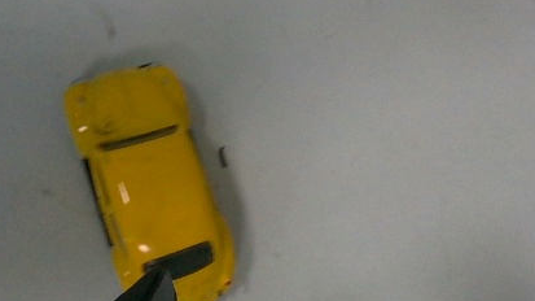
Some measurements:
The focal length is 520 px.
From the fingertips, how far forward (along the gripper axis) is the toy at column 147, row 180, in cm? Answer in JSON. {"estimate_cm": 8.5}
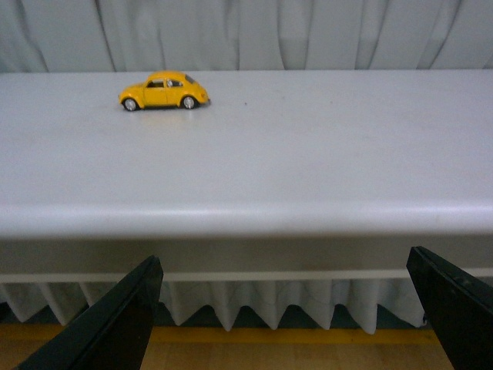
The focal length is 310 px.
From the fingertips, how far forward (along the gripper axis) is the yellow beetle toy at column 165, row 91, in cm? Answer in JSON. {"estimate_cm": 35.0}
